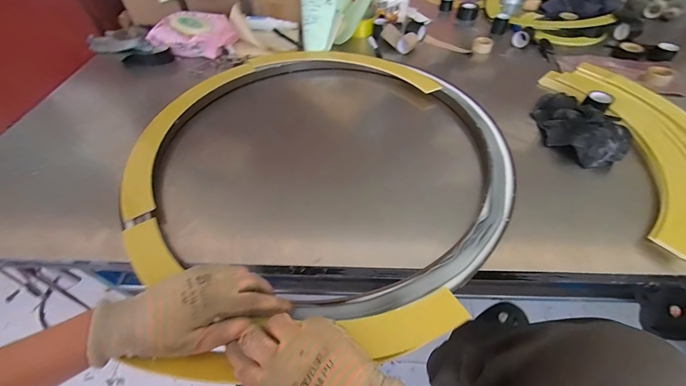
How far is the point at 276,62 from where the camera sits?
2.310ft

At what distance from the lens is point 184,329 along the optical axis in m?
0.281

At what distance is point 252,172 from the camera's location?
28.28 inches

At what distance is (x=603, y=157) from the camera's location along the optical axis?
0.468m

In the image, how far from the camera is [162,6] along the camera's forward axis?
78.1 centimetres

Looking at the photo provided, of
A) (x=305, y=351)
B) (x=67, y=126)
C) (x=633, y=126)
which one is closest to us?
(x=305, y=351)

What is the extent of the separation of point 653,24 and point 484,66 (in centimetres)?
51.0

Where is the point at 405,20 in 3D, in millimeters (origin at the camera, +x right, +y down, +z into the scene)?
(182, -504, 851)

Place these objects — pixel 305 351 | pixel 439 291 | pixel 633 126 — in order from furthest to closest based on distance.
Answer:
1. pixel 633 126
2. pixel 439 291
3. pixel 305 351

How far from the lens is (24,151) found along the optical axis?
604mm

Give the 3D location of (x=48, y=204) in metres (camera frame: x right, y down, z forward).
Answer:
(-0.733, 0.029, 0.726)

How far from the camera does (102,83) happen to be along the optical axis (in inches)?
27.71

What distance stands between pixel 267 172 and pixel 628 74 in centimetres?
85.3

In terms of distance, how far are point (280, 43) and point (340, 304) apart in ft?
2.519

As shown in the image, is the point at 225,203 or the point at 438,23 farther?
the point at 438,23

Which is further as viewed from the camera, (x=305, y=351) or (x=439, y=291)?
(x=439, y=291)

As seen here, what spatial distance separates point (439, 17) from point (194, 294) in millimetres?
1011

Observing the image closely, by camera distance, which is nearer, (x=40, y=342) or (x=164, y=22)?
(x=40, y=342)

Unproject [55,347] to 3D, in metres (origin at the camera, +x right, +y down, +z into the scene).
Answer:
(-0.252, 0.136, 0.257)

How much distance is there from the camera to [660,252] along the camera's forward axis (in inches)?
15.28

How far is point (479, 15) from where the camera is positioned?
2.869 feet

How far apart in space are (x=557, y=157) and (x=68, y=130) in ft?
3.181

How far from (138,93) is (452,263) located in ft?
2.639
